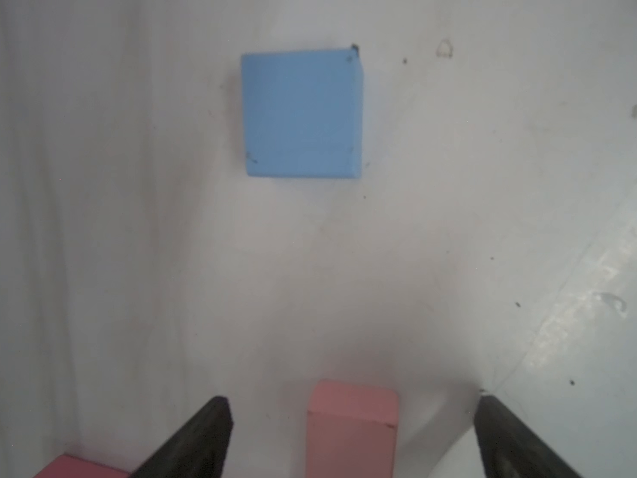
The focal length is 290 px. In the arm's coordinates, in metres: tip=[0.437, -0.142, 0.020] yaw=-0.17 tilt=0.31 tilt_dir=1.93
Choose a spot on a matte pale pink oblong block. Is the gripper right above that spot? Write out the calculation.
Matte pale pink oblong block: pixel (349, 445)
Where the gripper would land: (354, 414)
Error right in the picture ~ -0.002 m
Error up in the picture ~ -0.006 m
Picture right, in the arm's axes = (cos(yaw), sin(yaw)) = (cos(-0.17), sin(-0.17)) = (0.986, -0.169)
Picture up, in the arm's axes = (-sin(yaw), cos(yaw)) = (0.169, 0.986)
Move = error right * picture right + error up * picture up = -0.002 * (0.986, -0.169) + (-0.006) * (0.169, 0.986) = (-0.003, -0.006) m
New position = tip + move = (0.437, -0.142) + (-0.003, -0.006) = (0.434, -0.148) m
Distance to move = sqrt((-0.003)**2 + (-0.006)**2) = 0.007 m
Lined up (within 0.02 m)? 0.007 < 0.02, so yes
